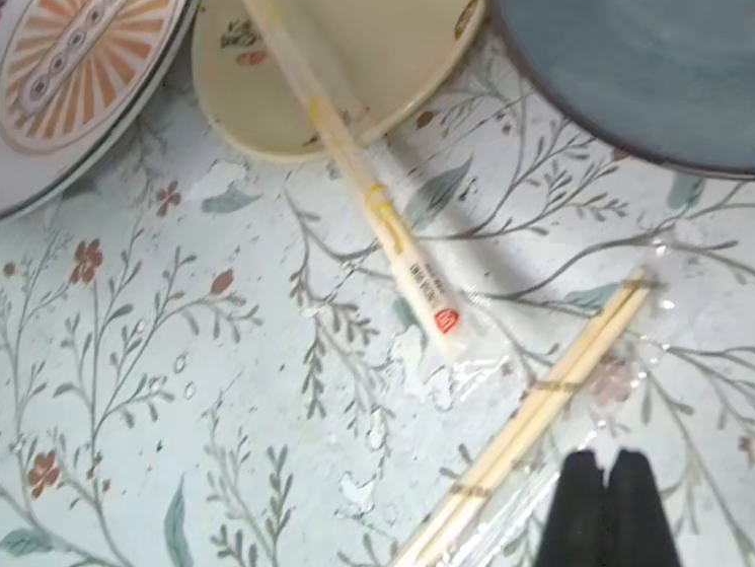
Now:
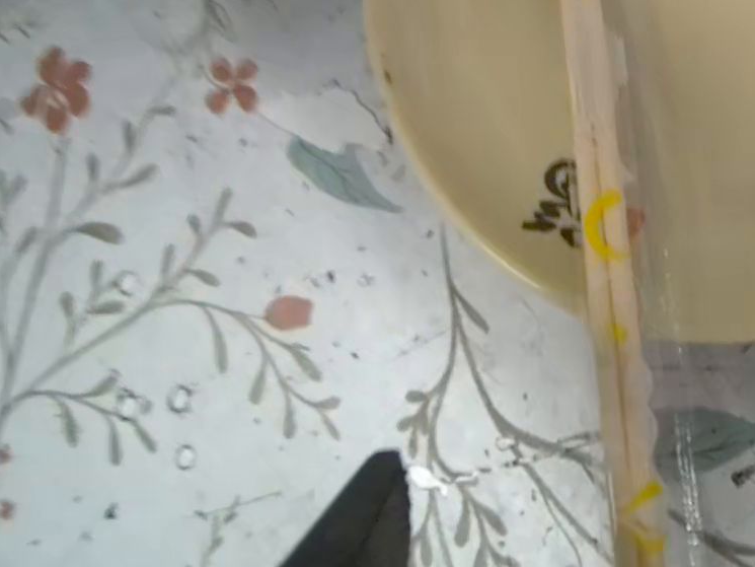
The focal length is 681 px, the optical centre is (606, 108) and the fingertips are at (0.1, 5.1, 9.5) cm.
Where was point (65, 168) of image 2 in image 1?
[98, 295]
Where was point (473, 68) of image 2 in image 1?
[269, 103]
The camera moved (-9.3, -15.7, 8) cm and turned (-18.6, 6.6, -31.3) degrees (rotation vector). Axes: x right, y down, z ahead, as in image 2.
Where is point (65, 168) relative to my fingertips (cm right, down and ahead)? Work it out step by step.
Match in image 1: (98, 295)
Lens distortion: small
Corrected for the turn = (98, 295) rotated by (18.6, -6.6, 31.3) degrees = (-18, -265)
Parallax in y = -265 - 168 = -433 px
Pixels from centre = -265 - 108 = -373 px
Depth = (focal length * move down - pixels from centre * move ahead) / parallax = (681 * (-15.7) - (-373) * 8) / (-433) = (-10691.7 - (-2984)) / (-433) = -7707.7 / (-433) = 17.8 cm
Right of the camera = (x - centre x) * depth / focal length = (65 - 606) * 17.8 / 681 = -14.1 cm
Down from the camera = (y - centre y) * depth / focal length = (168 - 108) * 17.8 / 681 = 1.6 cm
Offset = (right, down, depth) - fingertips = (-14.1, 1.6, 17.8) - (0.1, 5.1, 9.5) = (-14.2, -3.5, 8.3) cm
Between the fingers? no
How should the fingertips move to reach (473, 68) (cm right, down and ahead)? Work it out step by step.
Match in image 1: (269, 103)
Lens distortion: small
Corrected for the turn = (269, 103) rotated by (18.6, -6.6, 31.3) degrees = (253, -361)
Parallax in y = -361 - 68 = -429 px
Pixels from centre = -361 - 108 = -469 px
Depth = (focal length * move down - pixels from centre * move ahead) / parallax = (681 * (-15.7) - (-469) * 8) / (-429) = (-10691.7 - (-3752)) / (-429) = -6939.7 / (-429) = 16.2 cm
Right of the camera = (x - centre x) * depth / focal length = (473 - 606) * 16.2 / 681 = -3.2 cm
Down from the camera = (y - centre y) * depth / focal length = (68 - 108) * 16.2 / 681 = -1.0 cm
Offset = (right, down, depth) - fingertips = (-3.2, -1.0, 16.2) - (0.1, 5.1, 9.5) = (-3.3, -6.1, 6.7) cm
Between the fingers? no
